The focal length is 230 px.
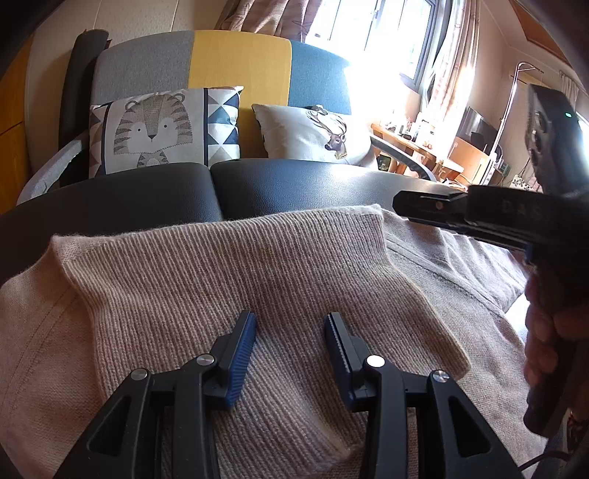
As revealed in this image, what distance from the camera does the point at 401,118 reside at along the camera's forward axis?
1134 millimetres

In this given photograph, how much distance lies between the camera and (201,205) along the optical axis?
0.22 m

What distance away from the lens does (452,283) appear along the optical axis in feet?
0.59

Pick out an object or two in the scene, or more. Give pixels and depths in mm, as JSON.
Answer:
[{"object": "beige knit sweater", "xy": [221, 265], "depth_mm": 136}, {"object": "cluttered desk", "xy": [416, 144], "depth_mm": 1051}, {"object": "tiger cushion", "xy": [155, 129], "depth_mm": 494}, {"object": "deer cushion", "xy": [317, 133], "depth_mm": 696}]

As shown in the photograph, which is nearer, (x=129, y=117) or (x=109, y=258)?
(x=109, y=258)

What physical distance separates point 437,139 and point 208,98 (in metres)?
1.42

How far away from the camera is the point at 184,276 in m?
0.13

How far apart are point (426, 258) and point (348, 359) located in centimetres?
17.0

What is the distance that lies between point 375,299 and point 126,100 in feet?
2.67

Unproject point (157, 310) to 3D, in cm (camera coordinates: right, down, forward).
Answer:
(-7.3, 3.0, 10.8)

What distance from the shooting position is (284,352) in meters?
0.11

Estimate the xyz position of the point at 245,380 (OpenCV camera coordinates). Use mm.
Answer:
(-21, 58, 95)

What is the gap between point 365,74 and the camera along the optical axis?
90.7 centimetres

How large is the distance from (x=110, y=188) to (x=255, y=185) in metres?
0.19

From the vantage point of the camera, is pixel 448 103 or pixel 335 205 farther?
pixel 448 103

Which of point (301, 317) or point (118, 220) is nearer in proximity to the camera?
point (301, 317)

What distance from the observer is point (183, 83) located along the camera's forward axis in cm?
53.0

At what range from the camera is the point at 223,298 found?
125mm
